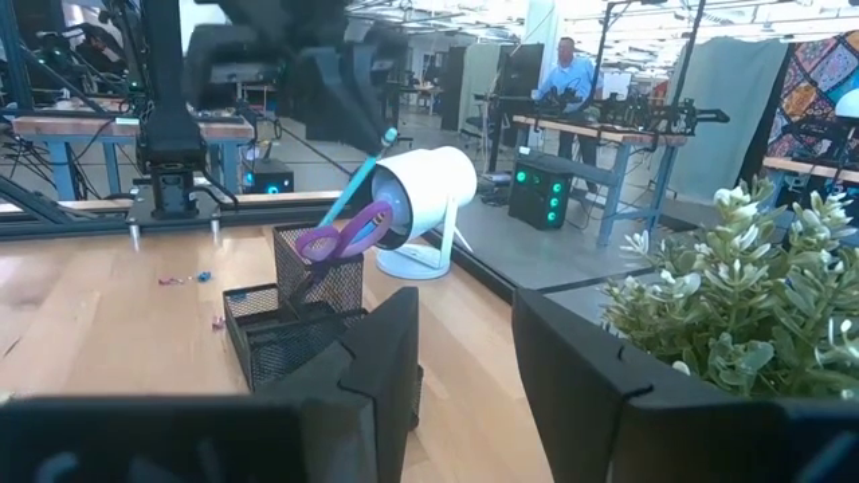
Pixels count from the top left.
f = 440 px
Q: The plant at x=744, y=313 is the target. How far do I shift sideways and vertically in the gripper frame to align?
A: right by 10.0 centimeters, down by 2.1 centimeters
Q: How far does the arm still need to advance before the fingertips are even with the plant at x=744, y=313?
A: 3.6 centimeters
